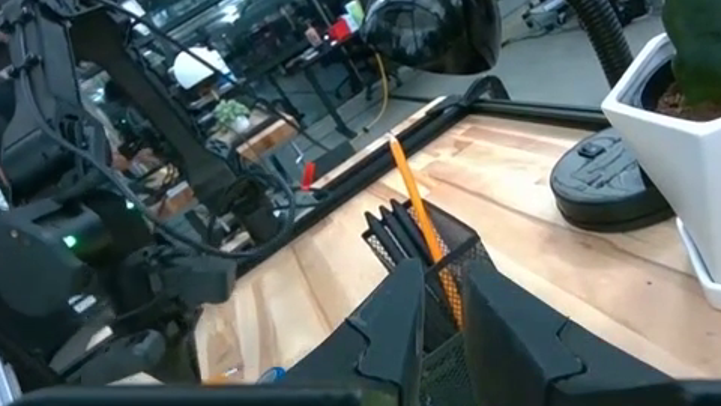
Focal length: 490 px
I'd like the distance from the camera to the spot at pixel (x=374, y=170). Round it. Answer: Looks like 77 cm.
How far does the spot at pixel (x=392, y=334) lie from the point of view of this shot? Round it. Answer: 7 cm from the camera.
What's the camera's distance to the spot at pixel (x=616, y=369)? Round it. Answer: Around 6 cm.
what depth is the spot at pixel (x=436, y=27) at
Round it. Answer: Roughly 41 cm.
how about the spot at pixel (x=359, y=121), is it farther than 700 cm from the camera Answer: No
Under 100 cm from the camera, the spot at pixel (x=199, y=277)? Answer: Yes
